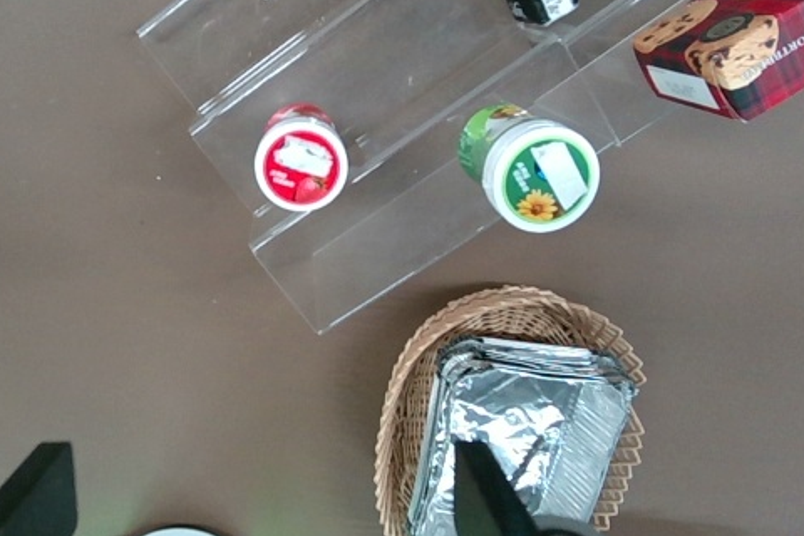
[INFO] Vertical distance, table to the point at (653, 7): 0.14 m.
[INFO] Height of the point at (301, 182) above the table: 0.17 m.
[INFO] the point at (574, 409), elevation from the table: 0.06 m.
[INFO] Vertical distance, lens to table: 0.54 m.
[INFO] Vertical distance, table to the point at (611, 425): 0.09 m.
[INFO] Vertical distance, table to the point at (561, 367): 0.08 m.
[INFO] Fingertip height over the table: 0.41 m.
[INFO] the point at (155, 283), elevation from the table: 0.00 m.
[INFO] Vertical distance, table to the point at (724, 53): 0.23 m.
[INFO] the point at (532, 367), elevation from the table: 0.08 m.
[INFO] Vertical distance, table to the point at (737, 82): 0.23 m.
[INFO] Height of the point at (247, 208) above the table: 0.00 m.
